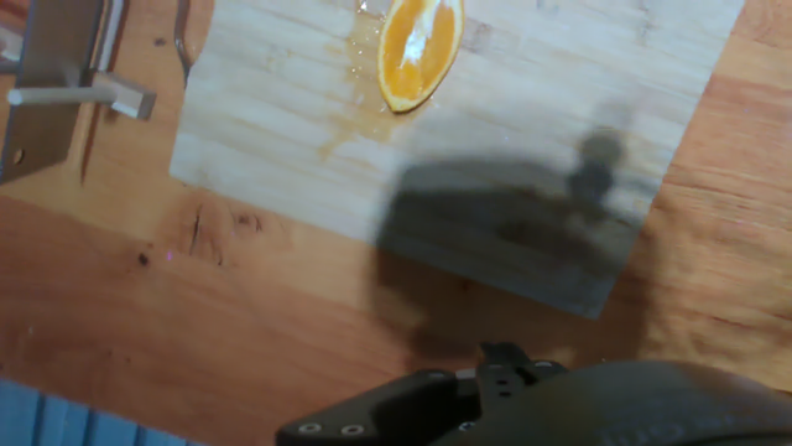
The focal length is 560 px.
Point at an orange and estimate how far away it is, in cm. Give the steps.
Position in the image: (425, 22)
Opposite edges: (378, 56), (454, 56)
Apparent size = 454 - 378 = 76 px
True size ≈ 4.9 cm
Depth = focal length × true size / apparent size = 560 × 4.9 / 76 = 36.1 cm
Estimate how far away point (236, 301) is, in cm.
45.0
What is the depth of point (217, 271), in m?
0.445
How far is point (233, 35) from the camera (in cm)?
38.2
